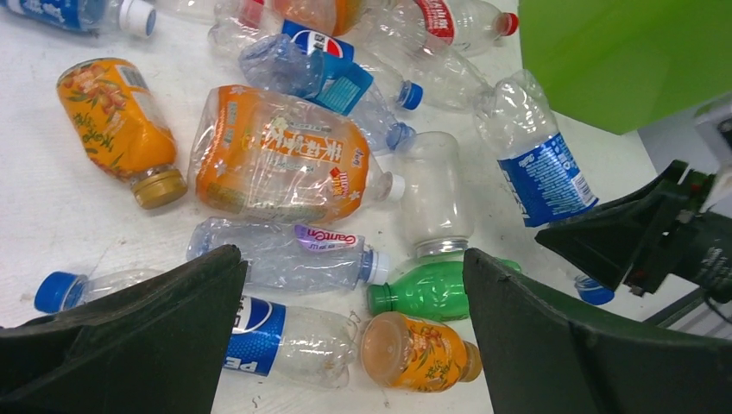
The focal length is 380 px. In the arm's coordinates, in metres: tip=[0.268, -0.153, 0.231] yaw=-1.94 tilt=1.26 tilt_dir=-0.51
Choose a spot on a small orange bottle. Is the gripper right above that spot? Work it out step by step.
Small orange bottle: pixel (418, 358)
Spot straight below the gripper: (270, 299)
Offset right in the picture ≈ 0.118 m
Offset up in the picture ≈ -0.044 m
Picture right, in the arm's axes = (cos(yaw), sin(yaw)) = (cos(-1.94), sin(-1.94)) = (-0.361, -0.933)
Picture up, in the arm's axes = (-sin(yaw), cos(yaw)) = (0.933, -0.361)
Move = offset right × picture right + offset up × picture up = 0.118 × (-0.361, -0.933) + (-0.044) × (0.933, -0.361) = (-0.084, -0.094) m
Target = tip + move = (0.268, -0.153) + (-0.084, -0.094) = (0.184, -0.247) m
Distance to move = √((-0.084)² + (-0.094)²) = 0.126 m
Lined up (within 0.02 m)? 0.126 ≥ 0.02, so no
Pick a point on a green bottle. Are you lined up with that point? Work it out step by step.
Green bottle: pixel (425, 295)
Spot straight below the gripper: (270, 299)
Offset right in the picture ≈ 0.147 m
Offset up in the picture ≈ 0.012 m
Picture right, in the arm's axes = (cos(yaw), sin(yaw)) = (cos(-1.94), sin(-1.94)) = (-0.361, -0.933)
Picture up, in the arm's axes = (-sin(yaw), cos(yaw)) = (0.933, -0.361)
Move = offset right × picture right + offset up × picture up = 0.147 × (-0.361, -0.933) + 0.012 × (0.933, -0.361) = (-0.042, -0.141) m
Target = tip + move = (0.268, -0.153) + (-0.042, -0.141) = (0.226, -0.294) m
Distance to move = √((-0.042)² + (-0.141)²) = 0.147 m
Lined up (within 0.02 m)? 0.147 ≥ 0.02, so no
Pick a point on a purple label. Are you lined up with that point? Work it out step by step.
Purple label: pixel (318, 241)
Spot straight below the gripper: (270, 299)
Offset right in the picture ≈ 0.044 m
Offset up in the picture ≈ 0.059 m
Picture right, in the arm's axes = (cos(yaw), sin(yaw)) = (cos(-1.94), sin(-1.94)) = (-0.361, -0.933)
Picture up, in the arm's axes = (-sin(yaw), cos(yaw)) = (0.933, -0.361)
Move = offset right × picture right + offset up × picture up = 0.044 × (-0.361, -0.933) + 0.059 × (0.933, -0.361) = (0.039, -0.062) m
Target = tip + move = (0.268, -0.153) + (0.039, -0.062) = (0.307, -0.215) m
Distance to move = √(0.039² + (-0.062)²) = 0.073 m
Lined up (within 0.02 m)? 0.073 ≥ 0.02, so no
